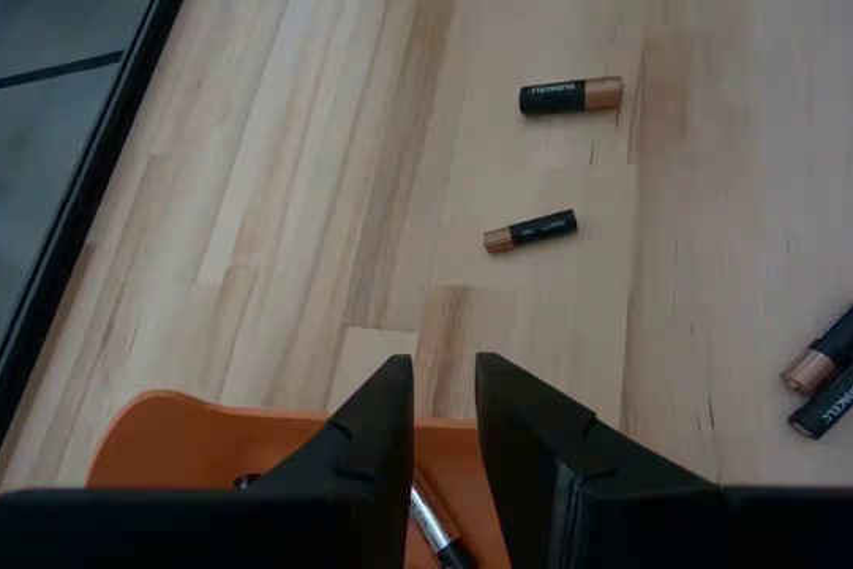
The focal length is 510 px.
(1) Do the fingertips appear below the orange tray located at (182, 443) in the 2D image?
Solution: No.
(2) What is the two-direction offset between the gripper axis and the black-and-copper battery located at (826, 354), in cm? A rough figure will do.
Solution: The gripper should go 14 centimetres right and 3 centimetres down.
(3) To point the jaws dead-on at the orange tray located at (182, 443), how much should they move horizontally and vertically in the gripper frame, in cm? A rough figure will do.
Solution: The alignment correction needed for the orange tray located at (182, 443) in the end effector's frame is 10 centimetres left and 8 centimetres down.
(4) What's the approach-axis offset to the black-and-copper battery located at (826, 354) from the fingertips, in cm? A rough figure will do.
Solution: Close to 6 centimetres.
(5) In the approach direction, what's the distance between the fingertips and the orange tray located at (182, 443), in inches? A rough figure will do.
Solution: Close to 4 inches.
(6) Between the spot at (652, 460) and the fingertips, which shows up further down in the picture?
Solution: The spot at (652, 460) is further down in the picture.
